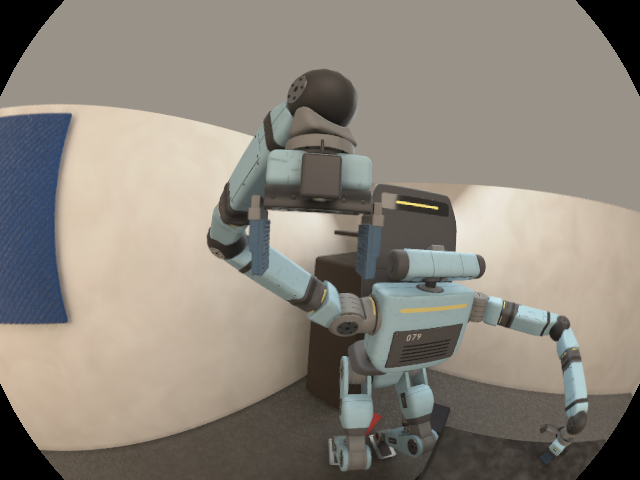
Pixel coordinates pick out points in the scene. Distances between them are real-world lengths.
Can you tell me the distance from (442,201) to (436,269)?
38.0 cm

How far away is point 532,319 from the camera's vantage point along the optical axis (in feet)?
1.497

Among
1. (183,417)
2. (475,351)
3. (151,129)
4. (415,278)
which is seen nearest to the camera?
(415,278)

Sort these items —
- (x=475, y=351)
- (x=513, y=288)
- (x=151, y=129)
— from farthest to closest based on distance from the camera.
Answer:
(x=475, y=351) → (x=513, y=288) → (x=151, y=129)

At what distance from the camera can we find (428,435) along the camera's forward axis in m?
0.586

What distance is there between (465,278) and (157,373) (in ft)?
4.886

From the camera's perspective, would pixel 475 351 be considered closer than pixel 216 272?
No

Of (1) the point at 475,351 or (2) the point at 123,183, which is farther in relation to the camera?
(1) the point at 475,351

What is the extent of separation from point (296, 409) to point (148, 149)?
191.3cm

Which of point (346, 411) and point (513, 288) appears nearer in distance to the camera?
point (346, 411)

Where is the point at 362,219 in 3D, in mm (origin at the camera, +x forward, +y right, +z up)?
(222, 45, 22)

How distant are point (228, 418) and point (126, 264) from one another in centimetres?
126.4

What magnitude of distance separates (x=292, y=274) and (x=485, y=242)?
180.1cm

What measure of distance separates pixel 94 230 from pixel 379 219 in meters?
1.057

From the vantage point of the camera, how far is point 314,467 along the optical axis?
73.9 cm

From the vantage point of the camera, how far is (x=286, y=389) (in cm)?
148.8

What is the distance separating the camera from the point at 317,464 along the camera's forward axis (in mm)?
764

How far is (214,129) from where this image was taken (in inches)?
35.31

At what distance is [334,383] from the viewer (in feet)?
4.265

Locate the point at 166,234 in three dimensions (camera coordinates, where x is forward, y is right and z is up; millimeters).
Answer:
(801, -712, 26)

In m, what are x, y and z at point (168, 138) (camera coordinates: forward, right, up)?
(0.728, -0.706, 0.473)

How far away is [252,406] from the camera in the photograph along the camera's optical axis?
1.223 meters

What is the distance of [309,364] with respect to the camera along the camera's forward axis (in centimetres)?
146.0
